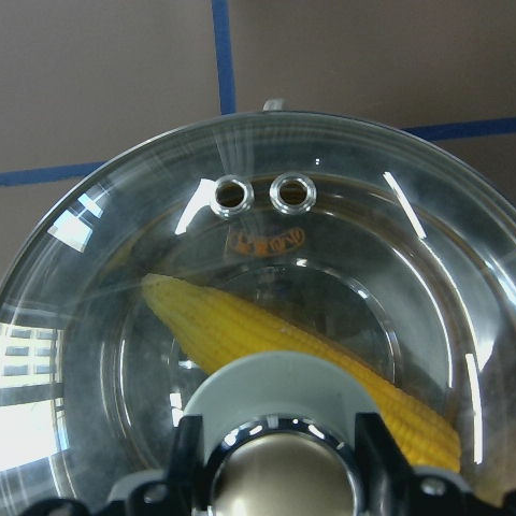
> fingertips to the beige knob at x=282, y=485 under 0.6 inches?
no
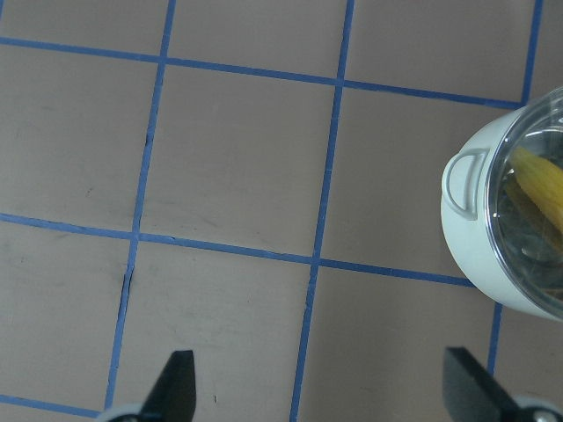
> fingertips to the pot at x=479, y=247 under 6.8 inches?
no
